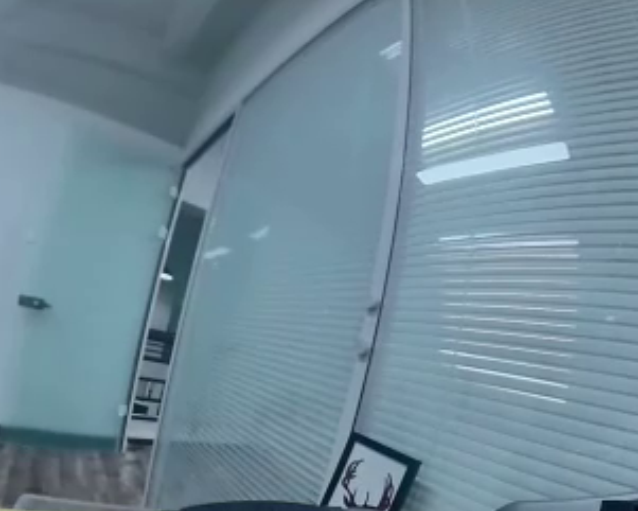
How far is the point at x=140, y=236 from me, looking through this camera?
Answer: 220 cm
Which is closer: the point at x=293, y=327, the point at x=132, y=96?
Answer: The point at x=293, y=327
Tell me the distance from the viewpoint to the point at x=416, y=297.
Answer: 64 cm
